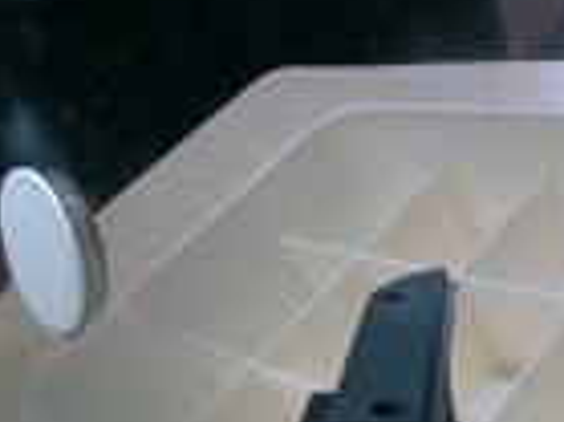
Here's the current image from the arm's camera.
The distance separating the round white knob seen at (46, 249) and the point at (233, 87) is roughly 4 inches.
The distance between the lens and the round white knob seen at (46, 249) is 10 inches.
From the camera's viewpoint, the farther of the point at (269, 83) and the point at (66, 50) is the point at (66, 50).
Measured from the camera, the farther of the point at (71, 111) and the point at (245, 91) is the point at (71, 111).
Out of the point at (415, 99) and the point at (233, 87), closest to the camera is the point at (415, 99).
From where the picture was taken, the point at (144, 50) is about 8 inches away.
